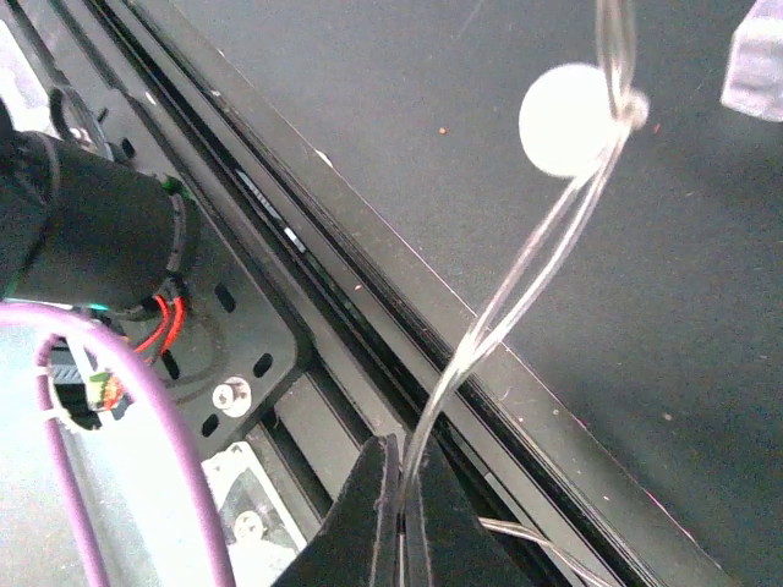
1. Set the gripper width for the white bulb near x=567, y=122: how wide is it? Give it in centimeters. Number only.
2.8
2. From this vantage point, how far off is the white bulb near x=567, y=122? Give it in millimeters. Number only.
152
